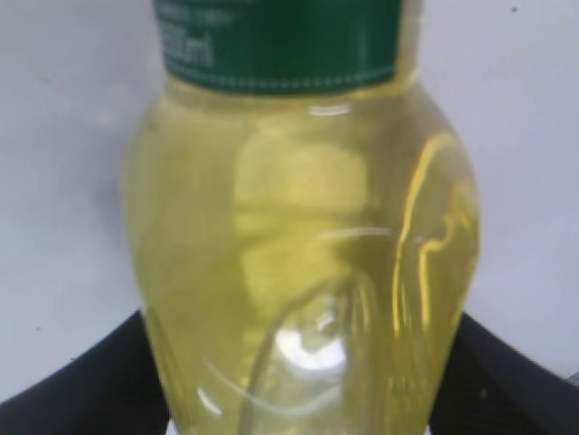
Please compare pixel (470, 172) and pixel (551, 406) and say which is nearer to the camera. Reply in plain English. Pixel (551, 406) is nearer the lens.
